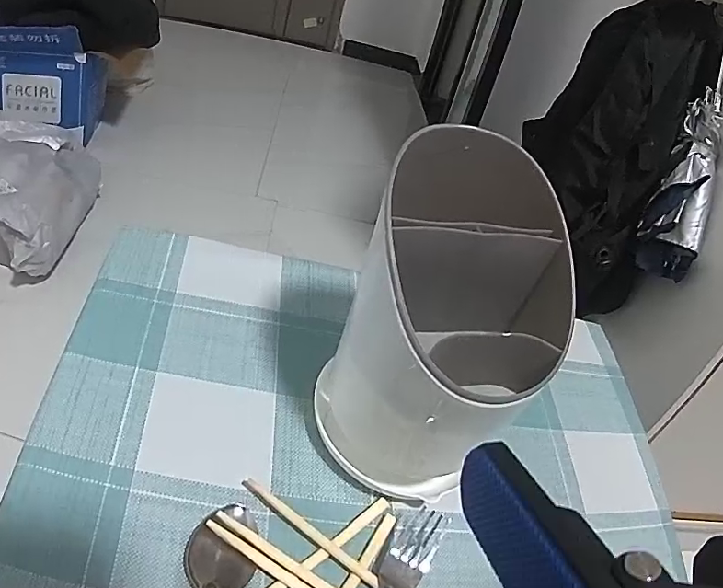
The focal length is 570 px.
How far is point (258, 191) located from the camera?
4.402ft

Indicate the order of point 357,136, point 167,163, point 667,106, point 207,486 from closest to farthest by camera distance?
point 207,486 < point 667,106 < point 167,163 < point 357,136

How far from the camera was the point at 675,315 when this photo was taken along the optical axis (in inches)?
24.98

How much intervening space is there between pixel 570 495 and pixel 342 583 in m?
0.181

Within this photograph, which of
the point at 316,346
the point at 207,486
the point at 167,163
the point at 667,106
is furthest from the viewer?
the point at 167,163

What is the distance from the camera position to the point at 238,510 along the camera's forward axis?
0.278 meters

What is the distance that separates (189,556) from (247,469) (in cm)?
6.5

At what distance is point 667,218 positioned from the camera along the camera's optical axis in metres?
0.581

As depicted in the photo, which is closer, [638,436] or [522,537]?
[522,537]

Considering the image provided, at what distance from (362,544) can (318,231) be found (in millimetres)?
1034

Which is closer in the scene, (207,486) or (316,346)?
(207,486)

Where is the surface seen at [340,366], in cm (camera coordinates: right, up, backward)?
(-1.1, -3.9, -30.7)

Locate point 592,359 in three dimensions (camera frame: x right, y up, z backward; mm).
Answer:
(211, -57, -480)

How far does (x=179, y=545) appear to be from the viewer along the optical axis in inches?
10.00

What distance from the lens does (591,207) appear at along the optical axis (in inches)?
25.67

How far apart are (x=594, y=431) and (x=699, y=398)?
28.5 centimetres

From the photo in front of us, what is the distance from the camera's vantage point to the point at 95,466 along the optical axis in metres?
0.266

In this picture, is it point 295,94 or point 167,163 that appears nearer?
point 167,163

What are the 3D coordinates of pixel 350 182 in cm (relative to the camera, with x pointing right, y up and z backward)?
(-2.6, 29.7, -151.3)

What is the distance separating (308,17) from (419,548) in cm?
251.5

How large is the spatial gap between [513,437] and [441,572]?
123 millimetres

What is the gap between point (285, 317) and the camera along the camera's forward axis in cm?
40.1

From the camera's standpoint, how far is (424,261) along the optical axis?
0.275m
